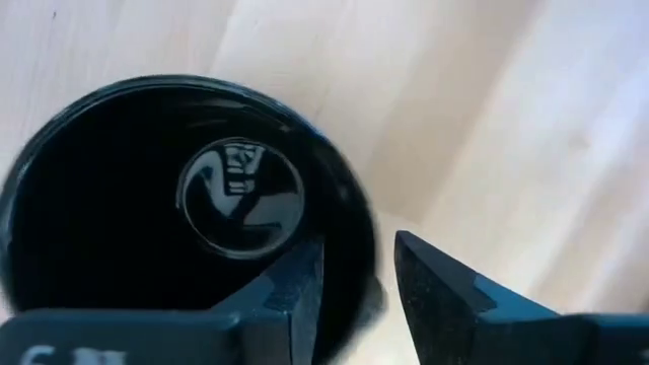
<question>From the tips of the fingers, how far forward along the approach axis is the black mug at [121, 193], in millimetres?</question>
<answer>About 35 millimetres.</answer>
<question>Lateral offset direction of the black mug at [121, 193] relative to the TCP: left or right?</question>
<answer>Left.</answer>
